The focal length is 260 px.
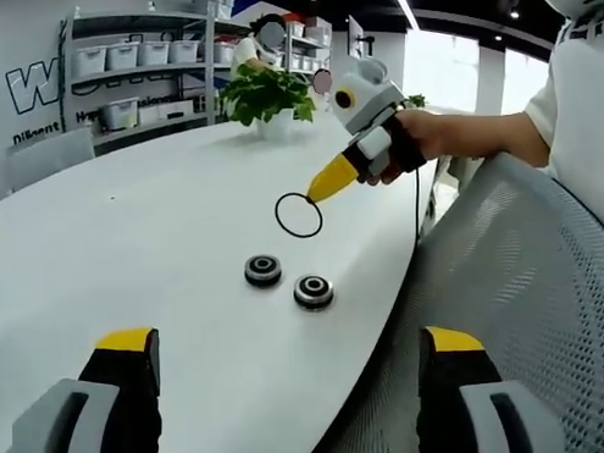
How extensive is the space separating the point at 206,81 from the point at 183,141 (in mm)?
1699

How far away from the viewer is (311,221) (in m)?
0.42

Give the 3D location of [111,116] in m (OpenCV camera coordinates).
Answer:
(-1.680, -0.945, 1.666)

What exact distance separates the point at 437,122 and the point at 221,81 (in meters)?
3.19

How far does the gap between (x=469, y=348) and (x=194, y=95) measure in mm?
3220

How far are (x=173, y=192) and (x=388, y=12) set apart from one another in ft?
17.80

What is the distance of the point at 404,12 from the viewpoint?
10.734 ft

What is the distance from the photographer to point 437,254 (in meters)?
0.31

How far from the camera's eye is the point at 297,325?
245 millimetres

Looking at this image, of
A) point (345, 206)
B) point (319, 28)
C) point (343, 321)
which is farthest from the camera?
point (319, 28)

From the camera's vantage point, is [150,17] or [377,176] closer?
[377,176]

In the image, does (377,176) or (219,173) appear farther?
(219,173)

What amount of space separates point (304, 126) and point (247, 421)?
1.28 meters

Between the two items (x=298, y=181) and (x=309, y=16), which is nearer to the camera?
(x=298, y=181)

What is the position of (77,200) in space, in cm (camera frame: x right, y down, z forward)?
(-57.5, -5.7, 47.4)

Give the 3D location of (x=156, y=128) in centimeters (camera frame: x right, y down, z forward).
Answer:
(-155.4, -102.7, 230.6)

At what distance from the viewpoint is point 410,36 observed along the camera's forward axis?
158.29 inches

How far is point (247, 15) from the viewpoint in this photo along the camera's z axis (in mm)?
2805

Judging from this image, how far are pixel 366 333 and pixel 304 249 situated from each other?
15.5 cm

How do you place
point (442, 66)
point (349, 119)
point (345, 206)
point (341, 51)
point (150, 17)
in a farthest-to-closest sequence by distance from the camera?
point (341, 51) > point (442, 66) > point (150, 17) > point (345, 206) > point (349, 119)

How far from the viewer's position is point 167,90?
7.768ft

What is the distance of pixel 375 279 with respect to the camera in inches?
12.08

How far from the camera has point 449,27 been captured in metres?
3.44
